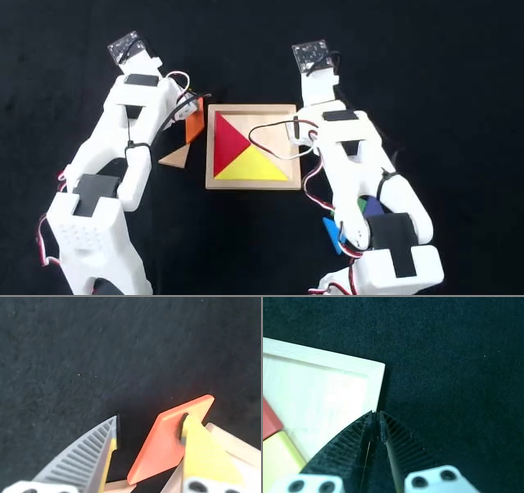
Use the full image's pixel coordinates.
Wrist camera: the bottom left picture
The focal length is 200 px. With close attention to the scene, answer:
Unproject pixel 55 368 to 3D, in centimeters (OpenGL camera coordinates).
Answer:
(-3.9, 1.4, -10.6)

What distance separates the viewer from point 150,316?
4.17 inches

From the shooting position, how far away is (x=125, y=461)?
126mm

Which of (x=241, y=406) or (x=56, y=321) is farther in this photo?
(x=241, y=406)

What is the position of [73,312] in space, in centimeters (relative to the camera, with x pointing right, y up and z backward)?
(-2.8, 4.1, -10.0)

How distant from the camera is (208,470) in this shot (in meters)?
0.084

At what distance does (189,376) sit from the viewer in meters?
0.117

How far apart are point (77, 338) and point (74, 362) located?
0.012 m

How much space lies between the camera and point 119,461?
0.125 metres

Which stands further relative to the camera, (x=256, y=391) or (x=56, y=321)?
(x=256, y=391)

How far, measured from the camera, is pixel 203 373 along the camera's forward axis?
0.118 metres

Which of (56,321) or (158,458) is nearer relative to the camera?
(56,321)

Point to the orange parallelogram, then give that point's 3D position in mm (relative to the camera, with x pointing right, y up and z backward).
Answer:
(163,441), at (19, -27, -120)

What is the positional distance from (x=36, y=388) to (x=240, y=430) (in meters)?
0.124

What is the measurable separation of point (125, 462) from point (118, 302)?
0.297 ft

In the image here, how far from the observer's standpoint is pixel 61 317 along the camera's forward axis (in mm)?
100

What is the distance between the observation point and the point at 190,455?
0.092m

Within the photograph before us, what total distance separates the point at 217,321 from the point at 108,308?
2.34 inches
